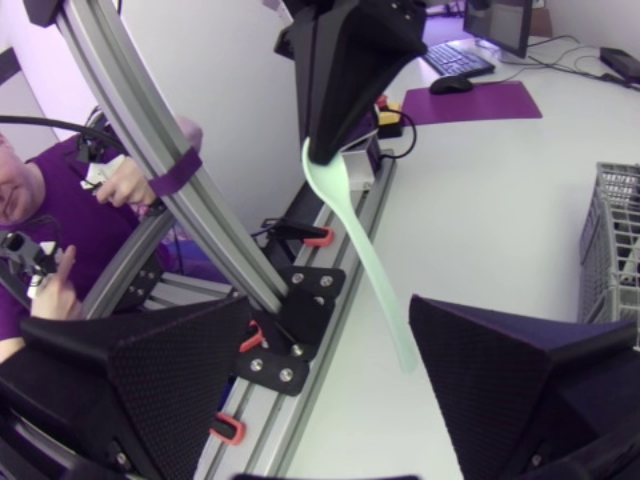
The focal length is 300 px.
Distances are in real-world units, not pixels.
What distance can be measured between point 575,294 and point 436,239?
204mm

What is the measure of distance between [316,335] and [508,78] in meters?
0.87

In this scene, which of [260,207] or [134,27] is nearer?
[134,27]

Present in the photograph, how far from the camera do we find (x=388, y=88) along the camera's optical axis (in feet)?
2.81

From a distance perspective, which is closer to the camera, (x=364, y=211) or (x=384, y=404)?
(x=384, y=404)

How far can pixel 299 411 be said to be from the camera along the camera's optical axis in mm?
268

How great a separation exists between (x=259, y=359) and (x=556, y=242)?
0.39 m

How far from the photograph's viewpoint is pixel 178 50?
103.8 centimetres

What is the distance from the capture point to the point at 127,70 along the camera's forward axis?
0.14 m

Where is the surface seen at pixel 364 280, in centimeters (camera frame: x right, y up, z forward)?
(5.8, -5.4, 39.4)

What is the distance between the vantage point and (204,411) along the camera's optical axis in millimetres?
69

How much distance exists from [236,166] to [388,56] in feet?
4.77

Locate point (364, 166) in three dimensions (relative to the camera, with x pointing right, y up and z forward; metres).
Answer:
(0.068, 0.113, 0.452)

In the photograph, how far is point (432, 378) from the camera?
0.290 ft

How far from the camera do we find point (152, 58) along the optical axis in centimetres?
95.5

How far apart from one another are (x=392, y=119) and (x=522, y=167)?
0.952 ft

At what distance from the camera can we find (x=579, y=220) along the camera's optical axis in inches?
12.05

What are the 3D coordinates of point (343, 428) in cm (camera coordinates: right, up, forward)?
(2.2, -19.4, 26.7)

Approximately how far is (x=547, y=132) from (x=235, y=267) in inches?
23.95

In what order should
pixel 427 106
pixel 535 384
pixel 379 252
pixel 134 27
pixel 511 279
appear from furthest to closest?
pixel 134 27, pixel 427 106, pixel 379 252, pixel 511 279, pixel 535 384

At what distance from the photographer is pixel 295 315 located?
0.29 meters

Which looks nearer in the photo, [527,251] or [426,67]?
[527,251]

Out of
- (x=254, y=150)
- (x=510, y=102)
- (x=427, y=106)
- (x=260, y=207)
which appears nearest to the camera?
(x=510, y=102)
